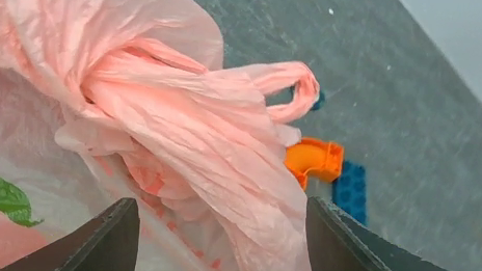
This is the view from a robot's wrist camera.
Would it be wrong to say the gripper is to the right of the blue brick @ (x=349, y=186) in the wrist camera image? yes
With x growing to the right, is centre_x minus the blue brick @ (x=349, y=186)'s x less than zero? yes
